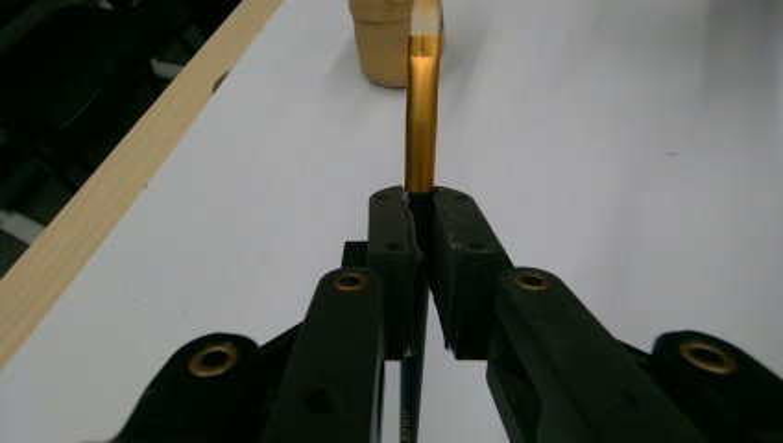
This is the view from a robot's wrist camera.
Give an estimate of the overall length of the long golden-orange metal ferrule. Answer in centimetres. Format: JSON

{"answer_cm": 3.3}

